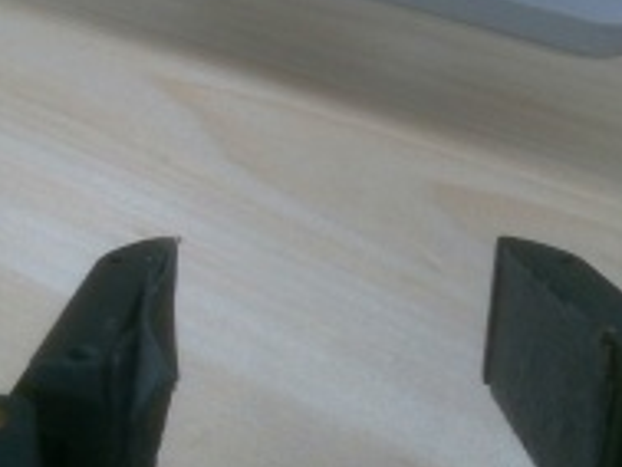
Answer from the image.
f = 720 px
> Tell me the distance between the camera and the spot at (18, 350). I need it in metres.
0.171 meters.
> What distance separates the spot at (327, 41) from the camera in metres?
0.210 meters.
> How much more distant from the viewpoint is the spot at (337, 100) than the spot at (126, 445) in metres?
0.128 meters.
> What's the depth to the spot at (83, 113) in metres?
0.203 meters.
